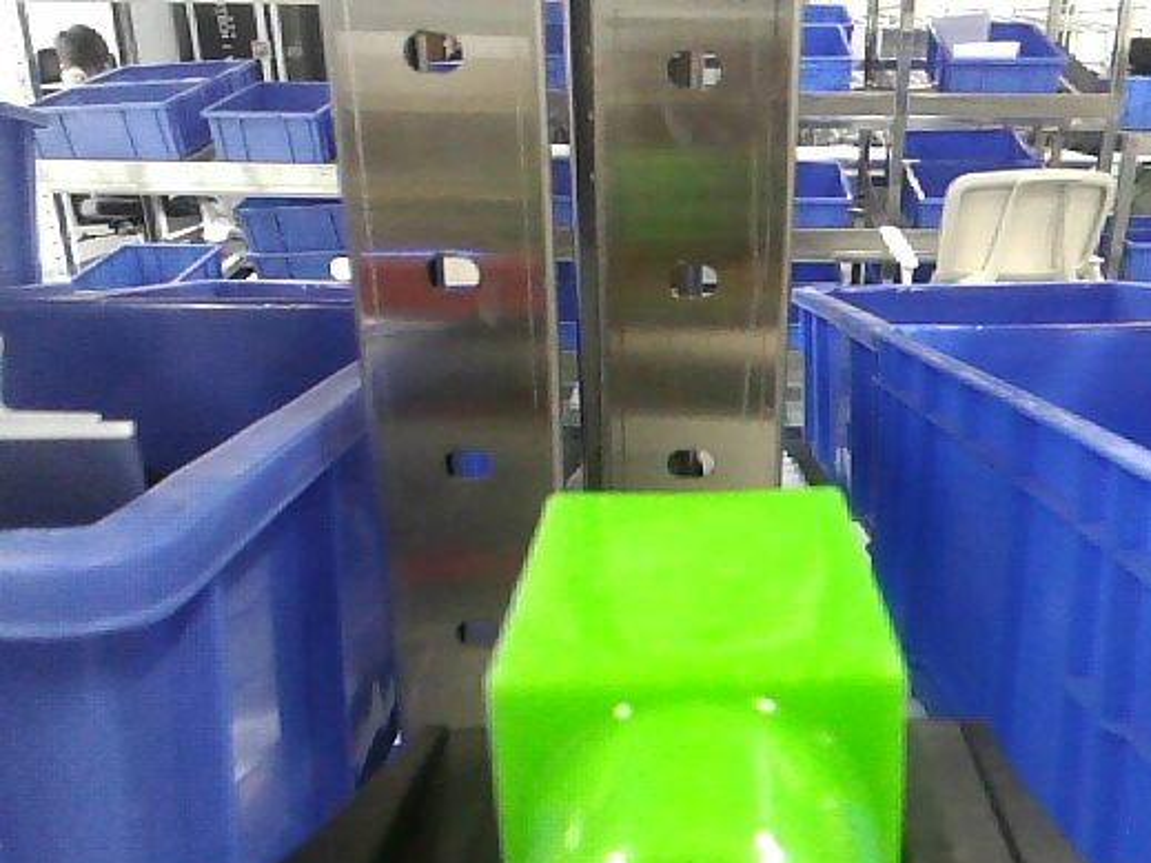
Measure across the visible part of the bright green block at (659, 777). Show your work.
Actual span ~ 3.2 cm
Edge pixels: (498, 778), (902, 776)
Apparent span = sqrt((902 - 498)**2 + (778 - 776)**2) = 404 px
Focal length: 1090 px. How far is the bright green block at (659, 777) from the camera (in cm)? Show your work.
Distance = focal length * actual span / apparent span = 1090 * 3.2 / 404 = 8.6 cm
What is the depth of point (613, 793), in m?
0.08
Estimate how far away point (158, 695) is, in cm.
21.0
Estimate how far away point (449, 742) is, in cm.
11.0
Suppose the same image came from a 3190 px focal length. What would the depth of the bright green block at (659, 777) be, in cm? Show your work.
Distance = focal length * actual span / apparent span = 3190 * 3.2 / 404 = 25.3 cm
